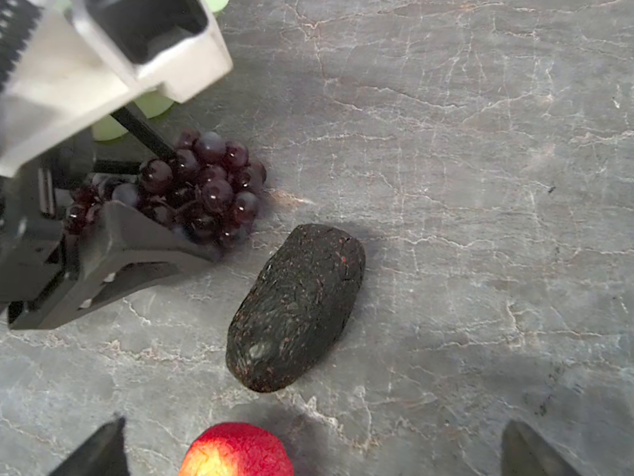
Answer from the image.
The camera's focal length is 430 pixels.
Q1. Where in the image do you see the dark purple grapes, and how far from the camera (in cm)?
A1. (203, 189), 25 centimeters

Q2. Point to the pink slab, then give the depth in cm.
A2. I can't spot any pink slab.

Q3. Need the closer of point (96, 471) and point (395, 463) to the camera. Reply in plain English.
A3. Of point (96, 471) and point (395, 463), the camera is closer to point (96, 471).

Q4. For this image, is point (91, 408) less than 36 centimeters away from the camera? (Y/N)
A4. Y

